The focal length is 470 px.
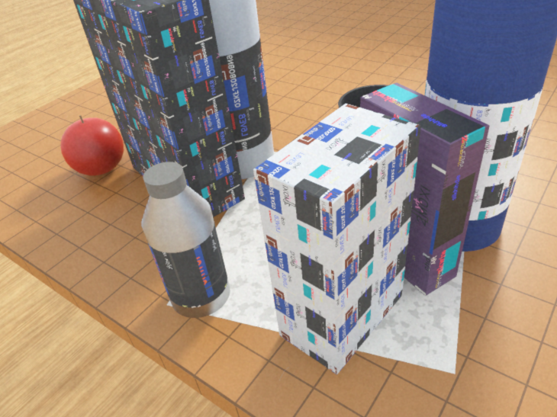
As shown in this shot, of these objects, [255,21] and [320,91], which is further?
[320,91]

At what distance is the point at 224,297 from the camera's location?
1.396ft

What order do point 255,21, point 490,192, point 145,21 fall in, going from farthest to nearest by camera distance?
point 255,21
point 490,192
point 145,21

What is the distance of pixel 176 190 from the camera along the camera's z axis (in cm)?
34.9

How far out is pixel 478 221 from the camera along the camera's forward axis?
42.6 centimetres

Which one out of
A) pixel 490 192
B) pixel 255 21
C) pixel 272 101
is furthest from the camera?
pixel 272 101

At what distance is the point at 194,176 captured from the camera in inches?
18.94

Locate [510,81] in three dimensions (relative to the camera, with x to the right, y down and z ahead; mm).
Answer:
(166, -91, 340)

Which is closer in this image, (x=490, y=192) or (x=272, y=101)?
(x=490, y=192)

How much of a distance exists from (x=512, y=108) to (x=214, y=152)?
0.900 ft

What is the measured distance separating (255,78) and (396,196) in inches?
10.08

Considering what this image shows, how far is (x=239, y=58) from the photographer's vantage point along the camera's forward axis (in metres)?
0.485

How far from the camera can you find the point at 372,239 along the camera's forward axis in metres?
0.316

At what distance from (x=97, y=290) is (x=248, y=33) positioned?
29.8 cm

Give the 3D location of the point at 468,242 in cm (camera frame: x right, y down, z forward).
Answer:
(17.8, 3.2, 44.3)

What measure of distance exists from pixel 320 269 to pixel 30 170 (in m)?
0.510

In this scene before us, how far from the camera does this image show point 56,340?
46.37 inches

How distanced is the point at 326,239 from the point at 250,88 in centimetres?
28.6

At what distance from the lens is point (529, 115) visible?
0.367 metres

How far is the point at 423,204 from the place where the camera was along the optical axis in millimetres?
363

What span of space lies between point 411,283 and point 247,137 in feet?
0.809

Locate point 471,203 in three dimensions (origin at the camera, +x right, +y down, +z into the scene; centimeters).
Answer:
(15.1, -0.4, 37.0)
